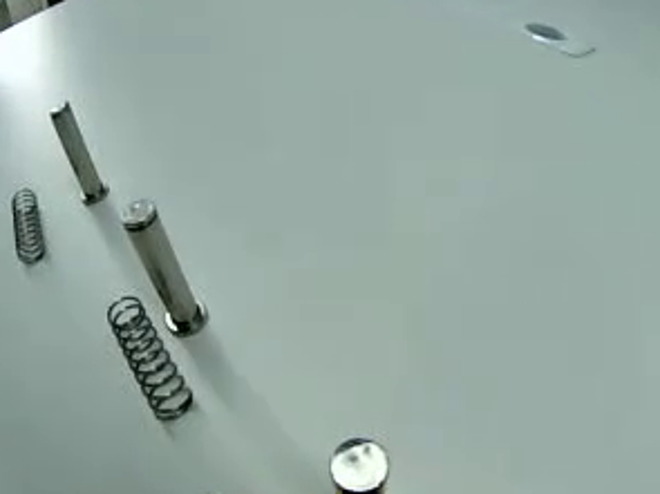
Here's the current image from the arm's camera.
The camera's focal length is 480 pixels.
(1) Figure out whether the spot at <50, 269> or the spot at <135, 336> is nearer the camera.
Solution: the spot at <135, 336>
(2) How much distance separates the camera from the spot at <526, 220>?
Solution: approximately 20.8 cm
(3) how far away is the spot at <558, 206> from the camera in this shot
Solution: approximately 21.4 cm
(4) Distance from camera to the spot at <354, 316>: does it exceed 9 cm? Return a boolean.
Solution: true
(5) I'd like to know the distance between the spot at <173, 477> and the spot at <354, 316>.
Solution: approximately 8.8 cm
(6) Estimate how far the spot at <558, 206> lies from the spot at <30, 450> in the physical scene.
Solution: approximately 25.7 cm
(7) How far from the camera would you say the spot at <173, 477> is?
Solution: approximately 13.5 cm
(8) camera to the spot at <30, 450> distance pls
Solution: approximately 14.0 cm
